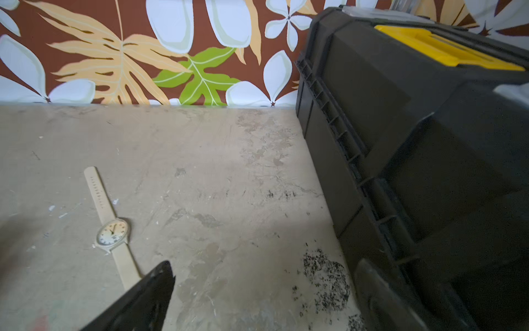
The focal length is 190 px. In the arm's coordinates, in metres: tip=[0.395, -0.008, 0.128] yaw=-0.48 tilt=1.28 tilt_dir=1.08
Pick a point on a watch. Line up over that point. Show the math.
Watch: at (113, 233)
Going straight down, the gripper lands at: (255, 319)
Offset right in the picture: about -0.170 m
Offset up in the picture: about 0.069 m
Picture right, in the arm's axes = (cos(yaw), sin(yaw)) = (cos(-0.48), sin(-0.48)) = (0.887, -0.462)
Picture up, in the arm's axes = (-sin(yaw), cos(yaw)) = (0.462, 0.887)
Move = offset right * picture right + offset up * picture up = -0.170 * (0.887, -0.462) + 0.069 * (0.462, 0.887) = (-0.119, 0.140) m
Goal = tip + move = (0.395, -0.008) + (-0.119, 0.140) = (0.276, 0.132) m
Length of the move = sqrt((-0.119)^2 + 0.140^2) = 0.184 m
Lined up before the move (within 0.02 m)? 0.184 >= 0.02, so no
